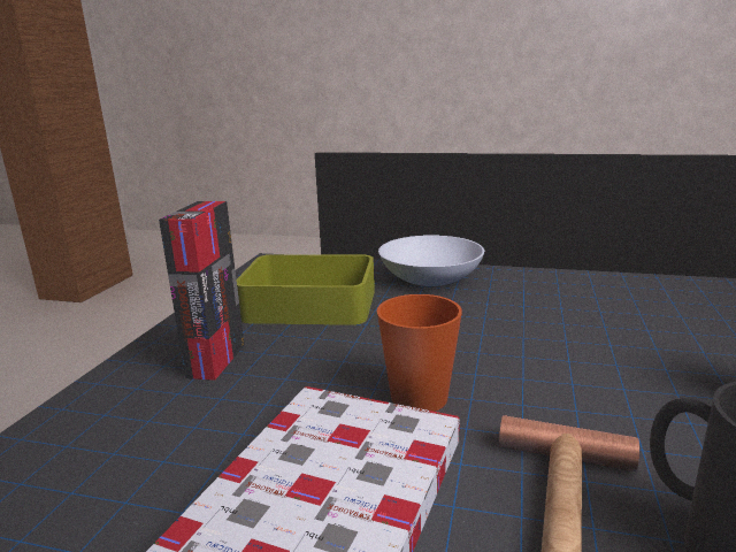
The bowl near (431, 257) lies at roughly 946 mm from the camera.
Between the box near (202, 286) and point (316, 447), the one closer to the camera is point (316, 447).
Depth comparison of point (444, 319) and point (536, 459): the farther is point (444, 319).
